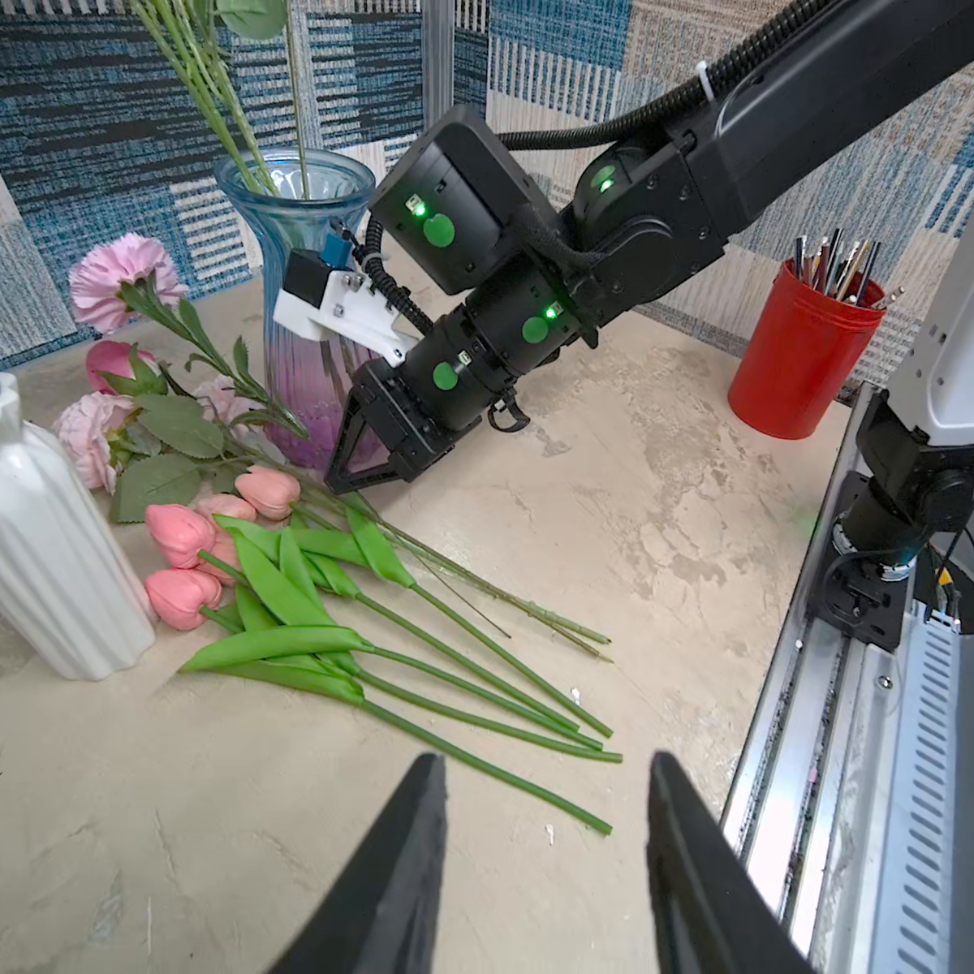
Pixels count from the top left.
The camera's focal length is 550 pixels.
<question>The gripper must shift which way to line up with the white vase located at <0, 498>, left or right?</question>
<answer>left</answer>
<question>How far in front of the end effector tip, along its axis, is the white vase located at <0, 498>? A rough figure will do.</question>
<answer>15 centimetres</answer>
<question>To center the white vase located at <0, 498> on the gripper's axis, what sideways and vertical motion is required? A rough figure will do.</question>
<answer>left 25 centimetres, down 3 centimetres</answer>
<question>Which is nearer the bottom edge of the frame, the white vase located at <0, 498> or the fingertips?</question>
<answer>the fingertips</answer>
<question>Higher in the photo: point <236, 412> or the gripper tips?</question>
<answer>point <236, 412></answer>
